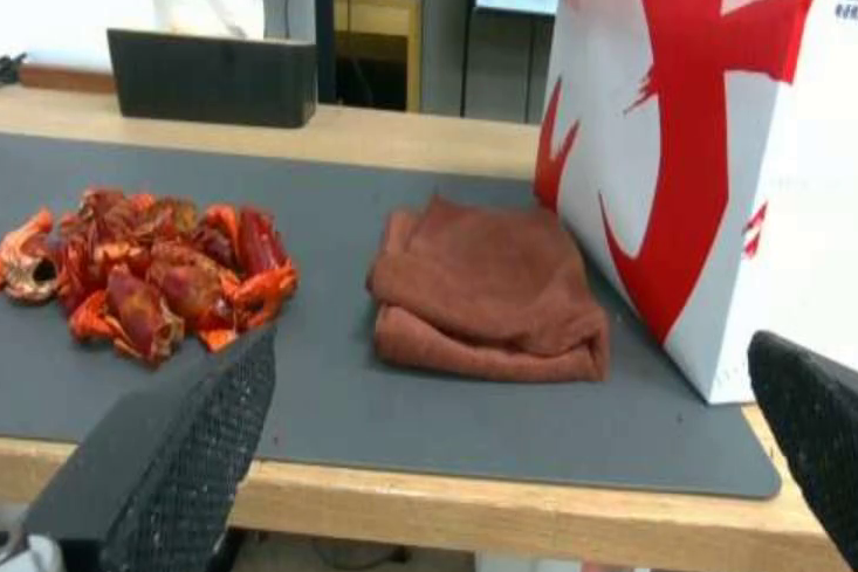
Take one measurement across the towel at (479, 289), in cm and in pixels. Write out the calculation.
True span ≈ 13.7 cm
Opposite edges: (368, 278), (595, 302)
Span in pixels = √((595 - 368)² + (302 - 278)²) = 228 px
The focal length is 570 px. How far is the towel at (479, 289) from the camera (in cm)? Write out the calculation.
Distance = focal length × true span / span in pixels = 570 × 13.7 / 228 = 34.2 cm
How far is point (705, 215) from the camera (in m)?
0.304
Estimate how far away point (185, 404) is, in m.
0.083
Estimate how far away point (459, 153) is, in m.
0.693
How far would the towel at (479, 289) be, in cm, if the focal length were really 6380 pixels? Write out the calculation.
Distance = focal length × true span / span in pixels = 6380 × 13.7 / 228 = 383.4 cm
